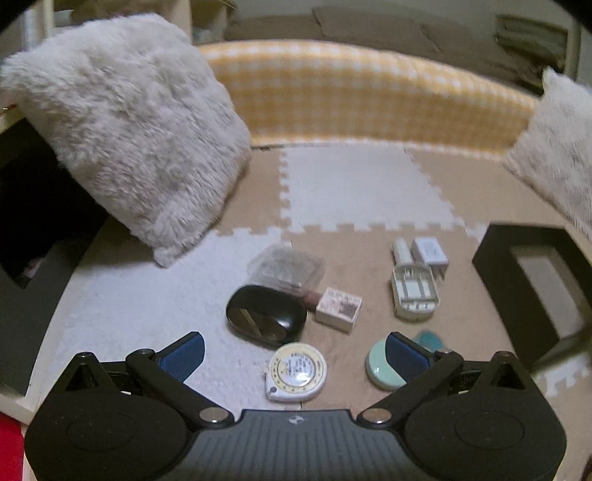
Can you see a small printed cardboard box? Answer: Yes
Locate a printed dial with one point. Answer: (297, 372)
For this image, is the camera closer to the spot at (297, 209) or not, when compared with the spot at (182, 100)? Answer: No
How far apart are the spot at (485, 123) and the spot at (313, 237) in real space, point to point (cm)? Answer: 55.9cm
